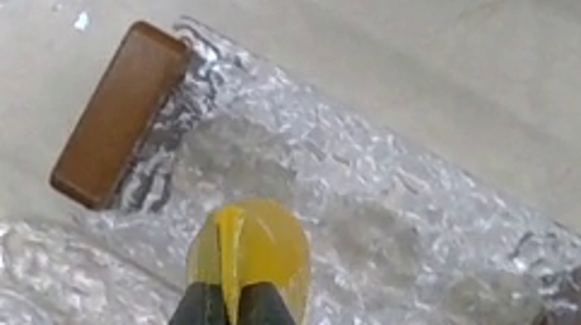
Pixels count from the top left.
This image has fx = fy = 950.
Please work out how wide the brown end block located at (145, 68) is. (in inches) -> ~0.8 in
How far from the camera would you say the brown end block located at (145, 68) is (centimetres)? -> ~29.0 cm
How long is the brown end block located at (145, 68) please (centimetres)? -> ~5.7 cm
